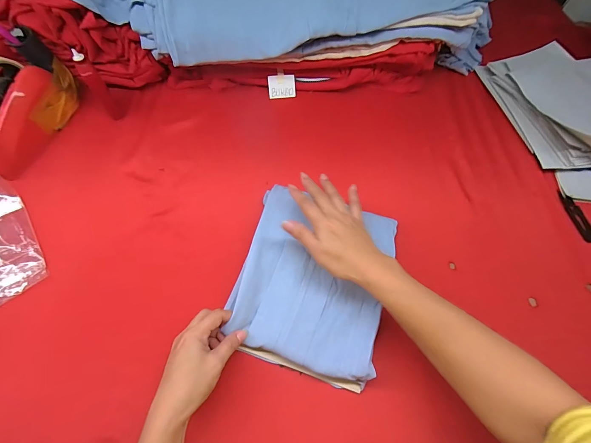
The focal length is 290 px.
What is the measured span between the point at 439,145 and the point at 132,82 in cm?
60.9

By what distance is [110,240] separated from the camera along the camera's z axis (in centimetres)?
43.8

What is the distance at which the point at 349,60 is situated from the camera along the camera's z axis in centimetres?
54.0

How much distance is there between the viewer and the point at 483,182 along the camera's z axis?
519 mm

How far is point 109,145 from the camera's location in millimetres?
534

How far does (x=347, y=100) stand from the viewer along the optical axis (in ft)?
1.940

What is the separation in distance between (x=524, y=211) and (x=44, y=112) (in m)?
0.849

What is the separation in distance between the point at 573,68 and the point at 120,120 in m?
0.950

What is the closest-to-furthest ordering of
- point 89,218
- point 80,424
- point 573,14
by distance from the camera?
point 80,424 → point 89,218 → point 573,14

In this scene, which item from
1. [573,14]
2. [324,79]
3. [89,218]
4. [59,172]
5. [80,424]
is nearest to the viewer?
[80,424]

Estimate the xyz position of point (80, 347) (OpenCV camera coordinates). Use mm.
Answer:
(-269, 158, 365)

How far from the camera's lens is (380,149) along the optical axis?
56.5 cm

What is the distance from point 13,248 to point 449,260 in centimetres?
65.5

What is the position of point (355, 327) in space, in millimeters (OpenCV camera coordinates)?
(78, 137, 375)

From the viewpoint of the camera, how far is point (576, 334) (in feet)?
1.375

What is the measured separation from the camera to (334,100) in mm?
592

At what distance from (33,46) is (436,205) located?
731 mm

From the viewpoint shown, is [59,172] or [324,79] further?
[324,79]

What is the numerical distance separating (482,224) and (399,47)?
34.1 centimetres

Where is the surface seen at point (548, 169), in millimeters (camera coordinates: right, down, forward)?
(460, -94, 528)

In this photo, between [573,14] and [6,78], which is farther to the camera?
[573,14]

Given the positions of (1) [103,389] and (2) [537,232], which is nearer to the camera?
(1) [103,389]

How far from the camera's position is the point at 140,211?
471 millimetres
